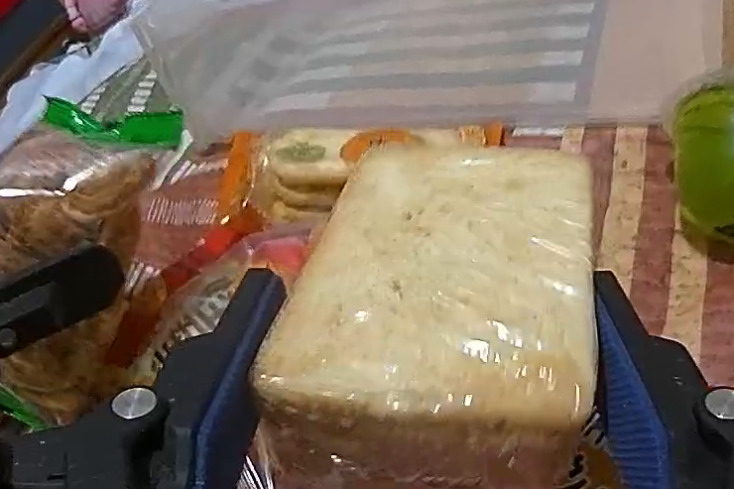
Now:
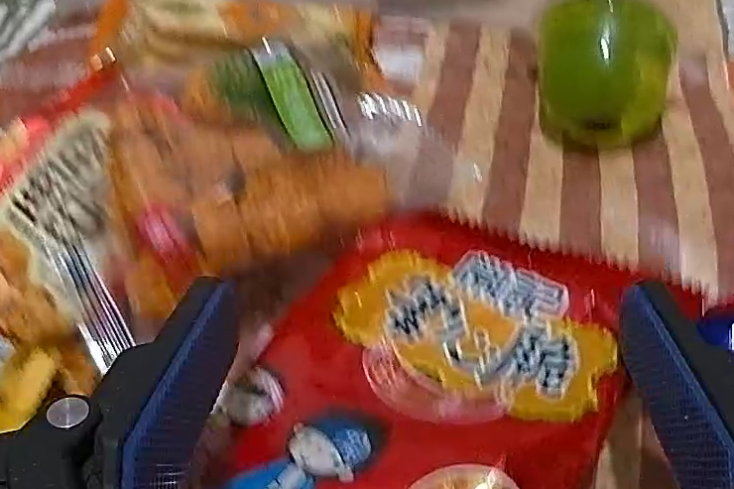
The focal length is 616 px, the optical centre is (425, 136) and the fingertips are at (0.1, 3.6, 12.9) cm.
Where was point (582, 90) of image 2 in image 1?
[721, 189]
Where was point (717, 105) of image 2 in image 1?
out of view
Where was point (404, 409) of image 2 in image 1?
out of view
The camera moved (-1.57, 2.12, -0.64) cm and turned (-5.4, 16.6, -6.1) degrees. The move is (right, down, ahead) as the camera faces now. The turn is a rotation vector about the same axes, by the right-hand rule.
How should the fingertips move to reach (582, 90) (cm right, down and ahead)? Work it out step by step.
Same point in image 1: (721, 189)
Lens distortion: too large to triangulate
Estimated depth ≈ 19.1 cm
Right of the camera = (x − centre x) × depth / focal length = (582 − 425) × 19.1 / 616 = 4.9 cm
Down from the camera = (y − centre y) × depth / focal length = (90 − 136) × 19.1 / 616 = -1.4 cm
From the fingertips = (right, down, depth) − fingertips = (4.9, -1.4, 19.1) − (0.1, 3.6, 12.9) = (4.8, -5.0, 6.2) cm
Between the fingers? no
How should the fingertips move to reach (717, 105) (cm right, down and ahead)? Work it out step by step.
Same point in image 1: out of view, so can't triangulate
Estimated depth ≈ 21.3 cm
Right of the camera ≈ 11.0 cm
Down from the camera ≈ -1.1 cm
From the fingertips = (right, down, depth) − fingertips = (11.0, -1.1, 21.3) − (0.1, 3.6, 12.9) = (10.9, -4.7, 8.4) cm
Between the fingers? no
